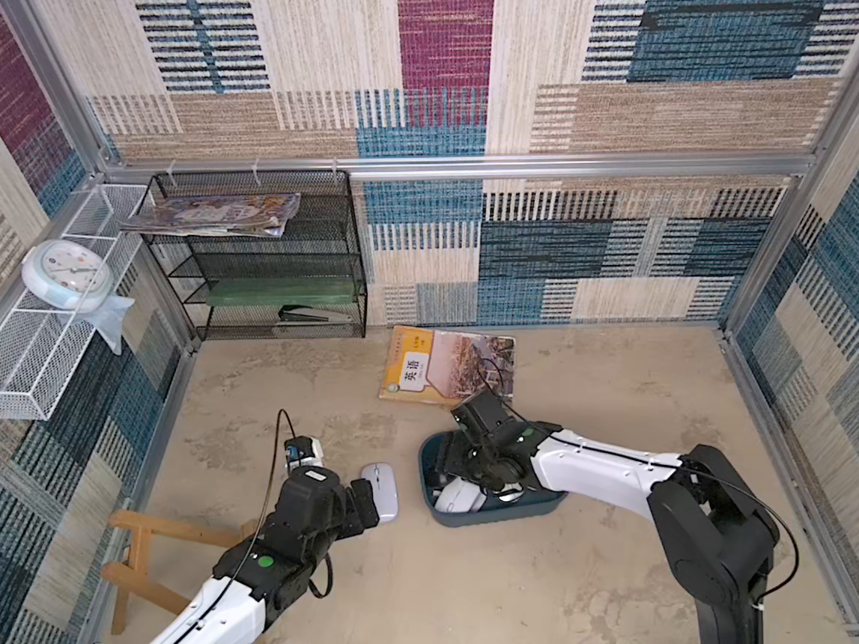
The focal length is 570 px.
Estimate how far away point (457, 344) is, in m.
1.188
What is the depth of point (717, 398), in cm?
111.7
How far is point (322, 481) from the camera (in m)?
0.649
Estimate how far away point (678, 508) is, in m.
0.513
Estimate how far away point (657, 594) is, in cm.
87.3
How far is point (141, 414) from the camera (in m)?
1.089
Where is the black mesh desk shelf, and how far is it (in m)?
(241, 253), 1.107 m
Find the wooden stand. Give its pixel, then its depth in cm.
(133, 574), 68.5 cm
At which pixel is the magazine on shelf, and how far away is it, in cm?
(265, 214), 88.7 cm
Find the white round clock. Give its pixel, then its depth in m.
(61, 274), 0.761 m
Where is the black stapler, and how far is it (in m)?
(289, 313), 1.114 m
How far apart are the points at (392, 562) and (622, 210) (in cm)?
75.1
